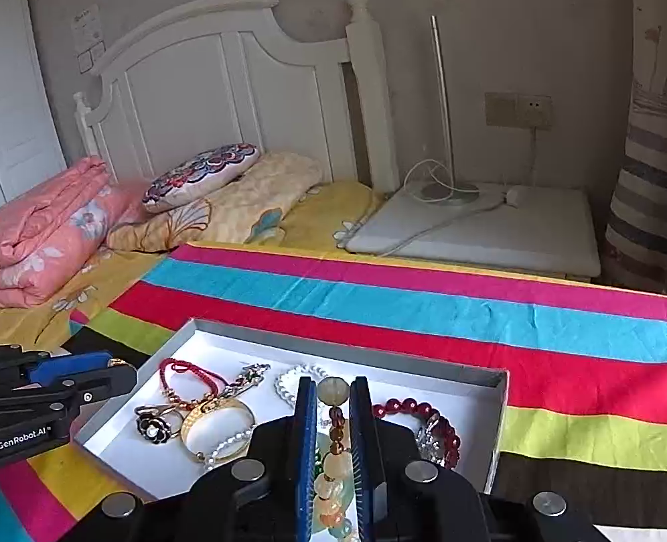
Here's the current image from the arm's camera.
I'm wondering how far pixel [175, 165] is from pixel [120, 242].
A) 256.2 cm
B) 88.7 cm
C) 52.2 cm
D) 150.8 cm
C
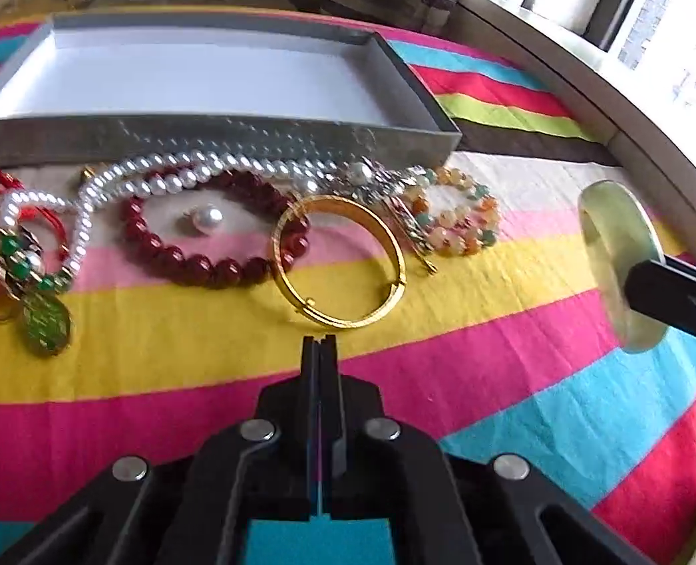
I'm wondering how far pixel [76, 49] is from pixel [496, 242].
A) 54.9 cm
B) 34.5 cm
B
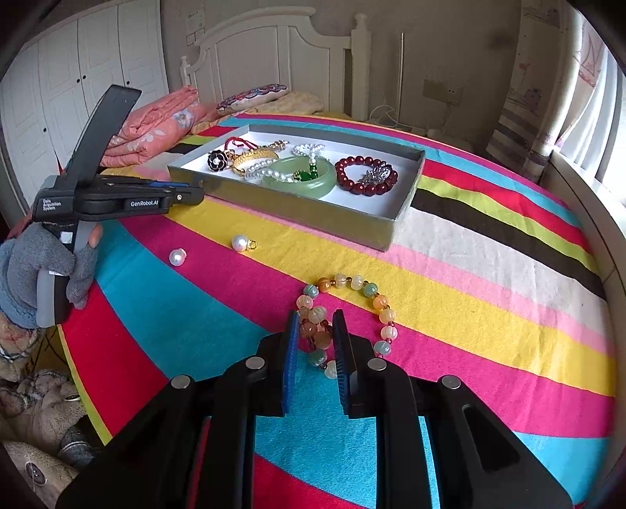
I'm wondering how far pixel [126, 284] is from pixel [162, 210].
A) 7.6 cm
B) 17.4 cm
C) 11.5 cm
A
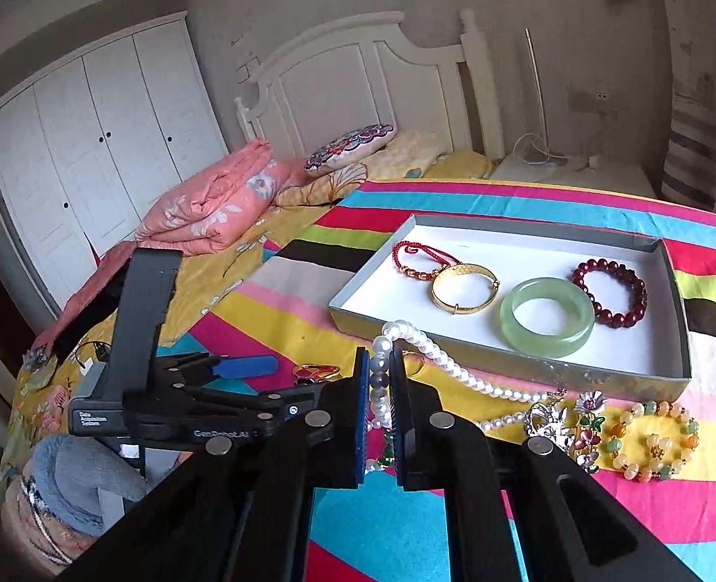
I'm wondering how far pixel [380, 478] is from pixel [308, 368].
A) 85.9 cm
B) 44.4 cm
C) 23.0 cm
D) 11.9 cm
D
